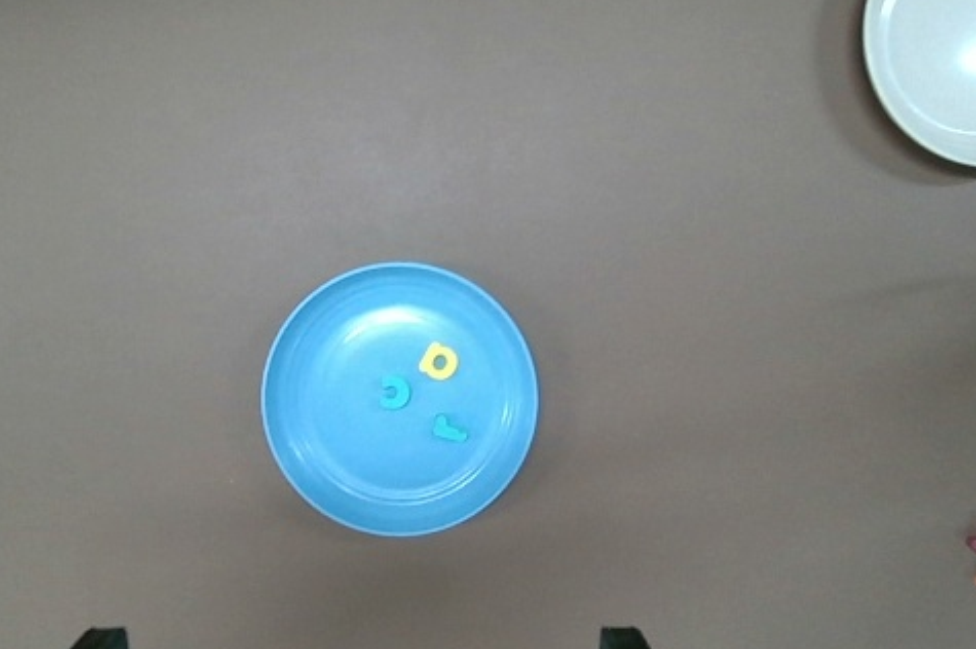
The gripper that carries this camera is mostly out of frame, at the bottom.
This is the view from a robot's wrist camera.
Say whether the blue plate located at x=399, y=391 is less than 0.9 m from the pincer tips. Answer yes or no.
Yes

